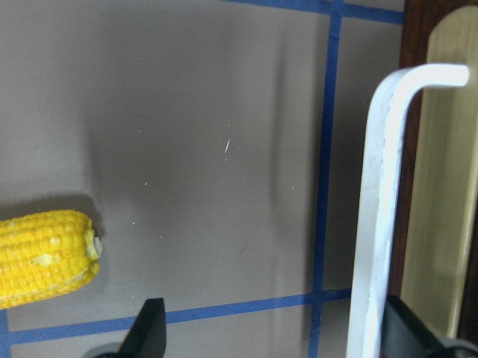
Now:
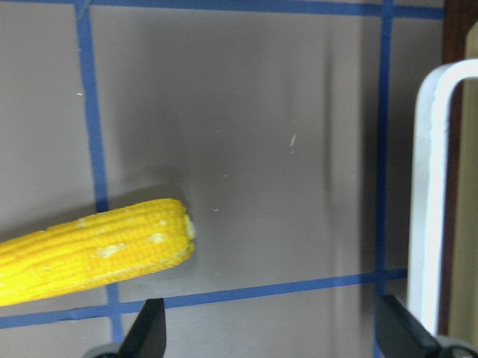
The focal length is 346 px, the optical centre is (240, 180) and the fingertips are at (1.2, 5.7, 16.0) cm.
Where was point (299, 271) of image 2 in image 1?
[228, 292]
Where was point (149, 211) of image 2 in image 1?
[39, 226]
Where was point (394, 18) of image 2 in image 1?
[344, 17]
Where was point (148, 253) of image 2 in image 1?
[32, 278]
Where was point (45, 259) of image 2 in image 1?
out of view
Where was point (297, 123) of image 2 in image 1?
[233, 127]
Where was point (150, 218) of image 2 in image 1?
[39, 234]
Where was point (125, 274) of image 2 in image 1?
[4, 303]
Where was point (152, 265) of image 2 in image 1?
[39, 292]
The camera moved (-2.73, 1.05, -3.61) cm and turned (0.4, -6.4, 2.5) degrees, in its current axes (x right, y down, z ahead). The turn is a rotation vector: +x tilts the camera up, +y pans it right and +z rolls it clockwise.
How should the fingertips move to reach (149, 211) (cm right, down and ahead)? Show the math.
Same point in image 1: (39, 226)
Lens distortion: small
Without the rotation = (39, 226) rotated by (-0.4, 6.4, -2.5) degrees = (90, 233)
Shift in x = 90 − 149 = -59 px
Pixels from centre = 90 − 240 = -150 px
Depth = (focal length × move right − pixels from centre × move ahead) ÷ shift = (346 × (-2.73) − (-150) × (-3.61)) ÷ (-59) = (-944.58 − 541.5) ÷ (-59) = -1486.08 ÷ (-59) = 25.2 cm
Right of the camera = (x − centre x) × depth ÷ focal length = (149 − 240) × 25.2 ÷ 346 = -6.6 cm
Down from the camera = (y − centre y) × depth ÷ focal length = (211 − 180) × 25.2 ÷ 346 = 2.3 cm
From the fingertips = (right, down, depth) − fingertips = (-6.6, 2.3, 25.2) − (1.2, 5.7, 16.0) = (-7.8, -3.4, 9.2) cm
Would closing now pinch that exact spot? no
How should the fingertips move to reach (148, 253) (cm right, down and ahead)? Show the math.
Same point in image 1: (32, 278)
Lens distortion: small
Without the rotation = (32, 278) rotated by (-0.4, 6.4, -2.5) degrees = (85, 283)
Shift in x = 85 − 148 = -63 px
Pixels from centre = 85 − 240 = -155 px
Depth = (focal length × move right − pixels from centre × move ahead) ÷ shift = (346 × (-2.73) − (-155) × (-3.61)) ÷ (-63) = (-944.58 − 559.55) ÷ (-63) = -1504.13 ÷ (-63) = 23.9 cm
Right of the camera = (x − centre x) × depth ÷ focal length = (148 − 240) × 23.9 ÷ 346 = -6.4 cm
Down from the camera = (y − centre y) × depth ÷ focal length = (253 − 180) × 23.9 ÷ 346 = 5.0 cm
From the fingertips = (right, down, depth) − fingertips = (-6.4, 5.0, 23.9) − (1.2, 5.7, 16.0) = (-7.6, -0.7, 7.9) cm
Would closing now pinch that exact spot? no
